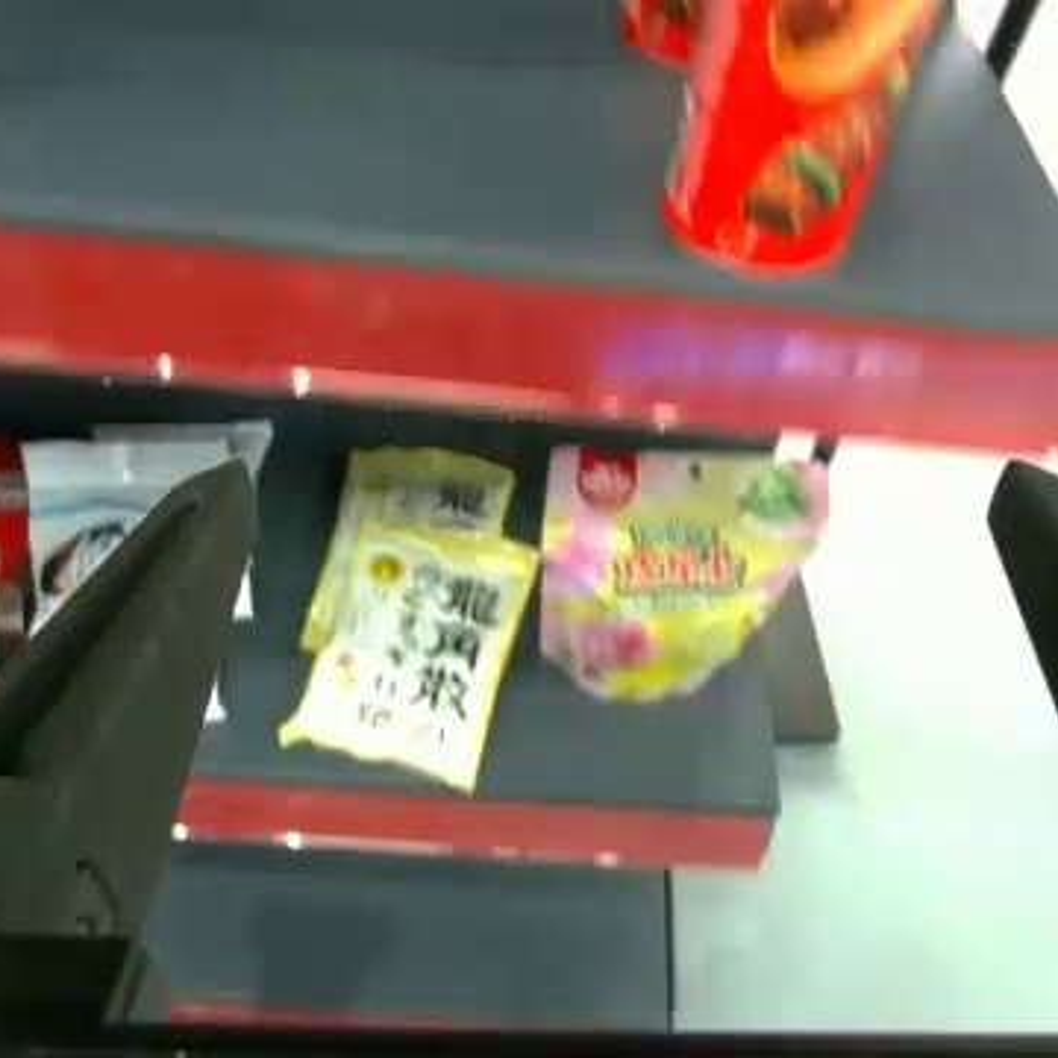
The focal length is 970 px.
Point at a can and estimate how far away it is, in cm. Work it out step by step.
Position in the image: (803, 63)
Endpoints: (690, 79), (882, 153)
Apparent size = √((882 − 690)² + (153 − 79)²) = 206 px
Actual size ≈ 5.9 cm
Distance from the camera = focal length × actual size / apparent size = 970 × 5.9 / 206 = 27.8 cm
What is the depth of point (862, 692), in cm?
133.1
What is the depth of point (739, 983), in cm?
108.9
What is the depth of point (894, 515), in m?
1.524
